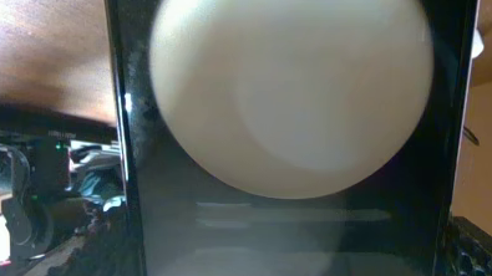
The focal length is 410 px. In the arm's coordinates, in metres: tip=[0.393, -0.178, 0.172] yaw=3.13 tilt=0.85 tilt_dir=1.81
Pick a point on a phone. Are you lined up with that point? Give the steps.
Phone: pixel (247, 253)
Going straight down, the gripper lands at: (291, 235)
Gap right in the picture ≈ -0.011 m
Gap up in the picture ≈ 0.000 m
Picture right, in the arm's axes = (cos(yaw), sin(yaw)) = (cos(3.13), sin(3.13)) = (-1.000, 0.012)
Picture up, in the arm's axes = (-sin(yaw), cos(yaw)) = (-0.012, -1.000)
Move = gap right × picture right + gap up × picture up = -0.011 × (-1.000, 0.012) + 0.000 × (-0.012, -1.000) = (0.011, 0.000) m
Target = tip + move = (0.393, -0.178) + (0.011, 0.000) = (0.404, -0.178) m
Length of the move = √(0.011² + 0.000²) = 0.011 m
Lined up (within 0.02 m)? 0.011 < 0.02, so yes
